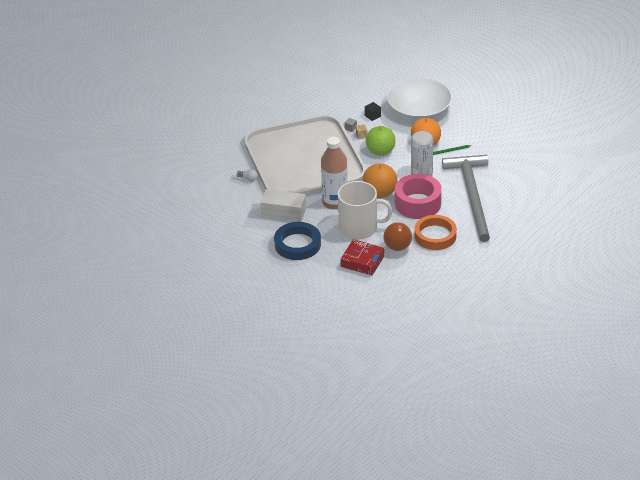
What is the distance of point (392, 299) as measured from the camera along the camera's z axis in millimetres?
3940

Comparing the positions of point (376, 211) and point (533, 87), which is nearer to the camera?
point (376, 211)

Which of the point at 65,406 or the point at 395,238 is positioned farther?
the point at 395,238

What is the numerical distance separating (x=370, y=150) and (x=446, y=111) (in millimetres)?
271

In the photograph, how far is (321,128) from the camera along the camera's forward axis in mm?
4415

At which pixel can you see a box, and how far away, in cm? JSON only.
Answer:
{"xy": [283, 205], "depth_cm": 412.5}

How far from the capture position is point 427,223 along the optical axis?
13.509 ft

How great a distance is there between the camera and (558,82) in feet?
14.897

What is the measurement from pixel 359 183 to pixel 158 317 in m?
0.577

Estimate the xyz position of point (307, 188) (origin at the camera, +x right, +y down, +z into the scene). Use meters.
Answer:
(-0.030, -0.125, 4.238)

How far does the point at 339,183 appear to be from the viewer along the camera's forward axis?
4131 mm

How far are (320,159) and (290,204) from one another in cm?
23.7

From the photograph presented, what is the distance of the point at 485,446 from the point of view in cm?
360.1

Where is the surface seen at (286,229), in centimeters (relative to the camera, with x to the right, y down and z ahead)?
(-7.8, -2.5, 409.5)

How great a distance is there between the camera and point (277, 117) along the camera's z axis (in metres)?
4.460

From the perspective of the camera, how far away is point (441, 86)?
446.6 cm

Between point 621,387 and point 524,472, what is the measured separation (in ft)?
1.064

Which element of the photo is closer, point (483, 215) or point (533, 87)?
point (483, 215)
